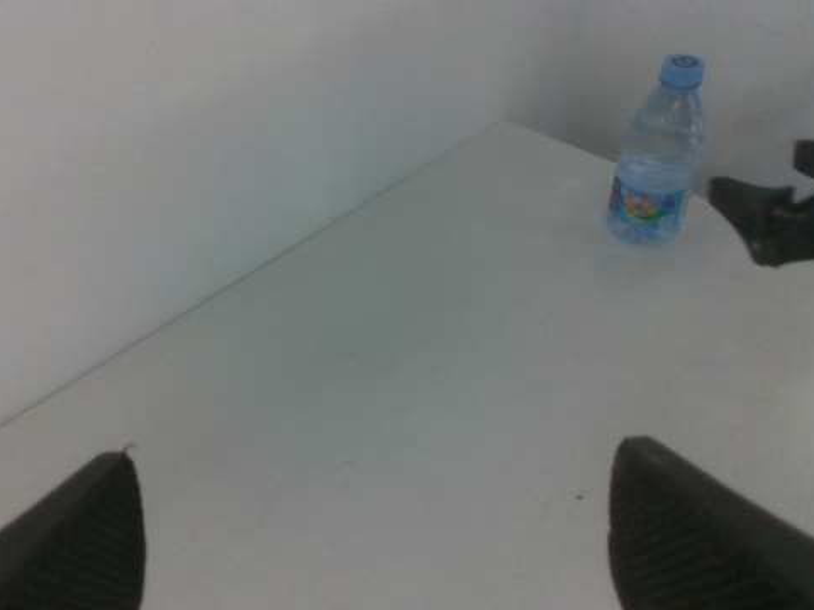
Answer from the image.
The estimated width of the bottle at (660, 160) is 0.063 m.
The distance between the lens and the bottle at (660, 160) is 0.624 m.
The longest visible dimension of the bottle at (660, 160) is 0.163 m.
